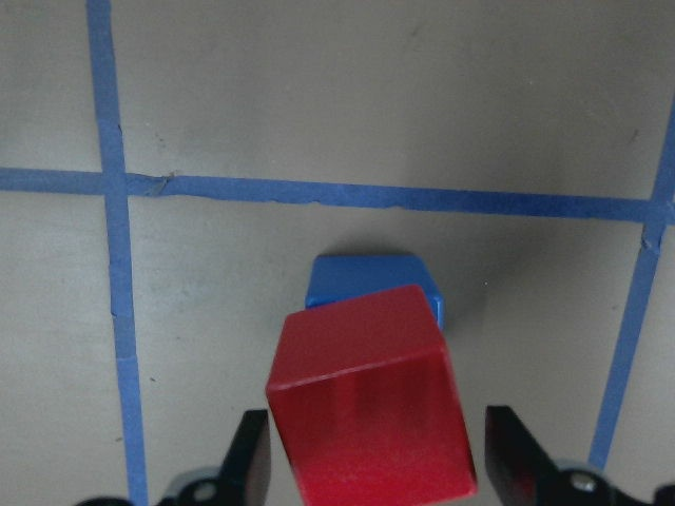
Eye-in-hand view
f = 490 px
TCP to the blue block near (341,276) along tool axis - 37 mm
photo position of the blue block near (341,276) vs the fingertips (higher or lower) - higher
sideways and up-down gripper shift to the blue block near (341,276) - left 12 mm, then up 46 mm
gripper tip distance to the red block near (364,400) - 36 mm
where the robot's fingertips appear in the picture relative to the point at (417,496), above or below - above
